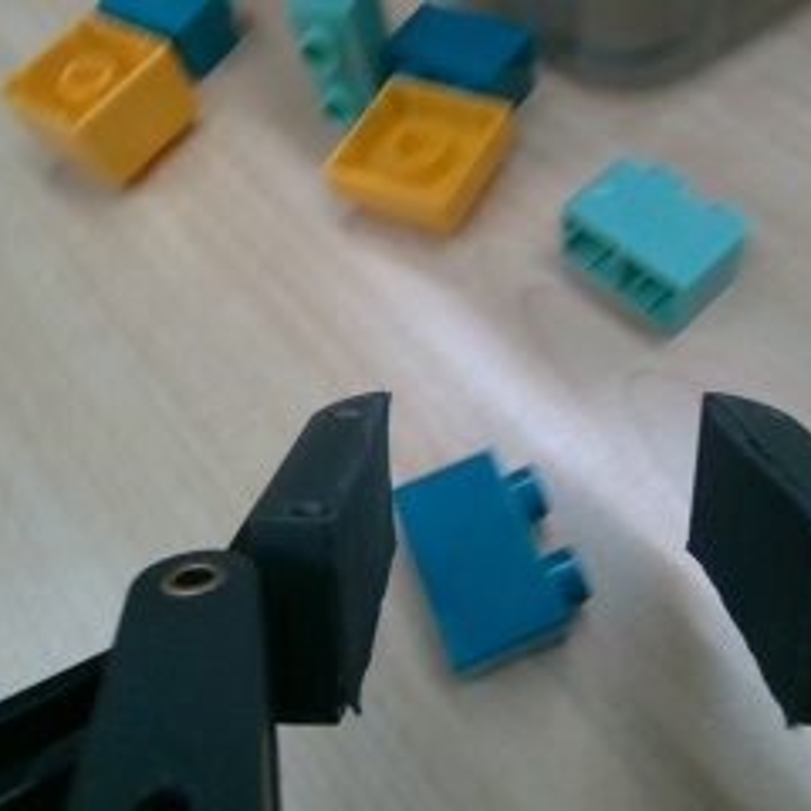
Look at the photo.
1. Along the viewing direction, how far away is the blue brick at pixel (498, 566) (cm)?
~11.4 cm
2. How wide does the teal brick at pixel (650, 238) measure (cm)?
~3.3 cm
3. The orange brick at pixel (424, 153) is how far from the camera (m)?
~0.168 m
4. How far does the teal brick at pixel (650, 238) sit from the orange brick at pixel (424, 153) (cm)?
~6.0 cm
